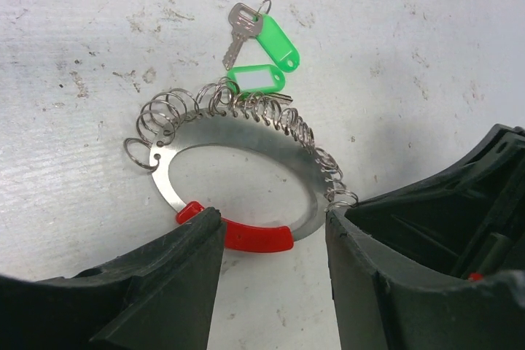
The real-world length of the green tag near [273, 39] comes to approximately 4.0 cm.
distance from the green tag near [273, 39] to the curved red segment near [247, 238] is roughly 15.1 cm
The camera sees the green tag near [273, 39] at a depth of 24.2 cm.
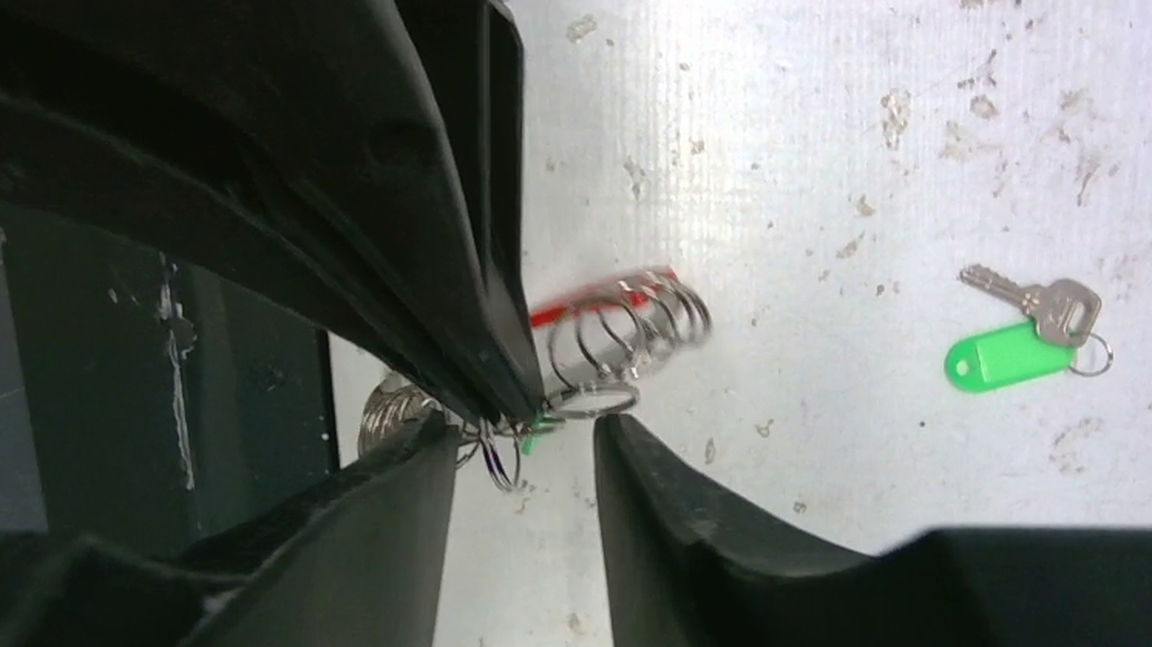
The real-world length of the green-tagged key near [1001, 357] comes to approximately 4.1 cm.
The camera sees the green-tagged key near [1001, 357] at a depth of 26.1 cm.
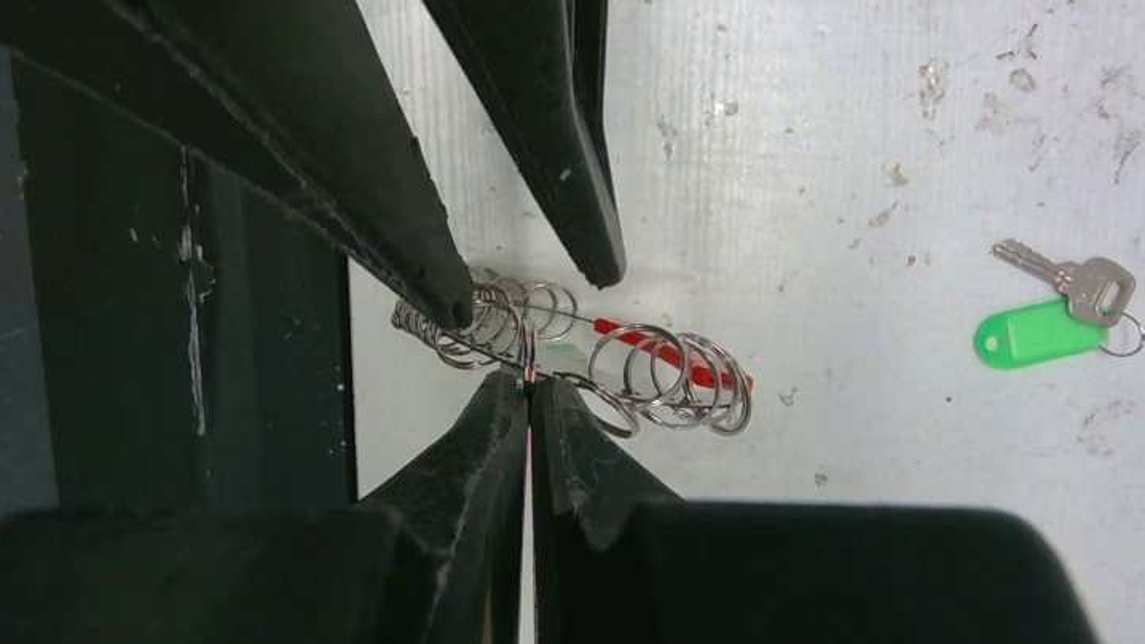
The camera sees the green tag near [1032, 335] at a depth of 26.5 cm.
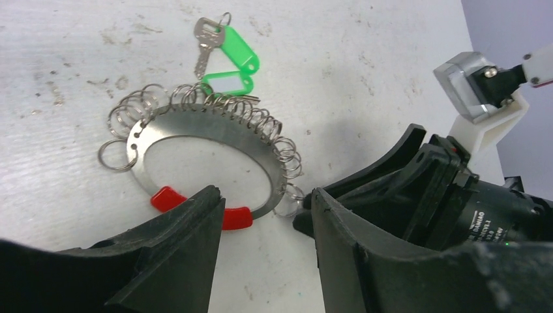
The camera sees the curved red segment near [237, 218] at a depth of 22.7 cm.
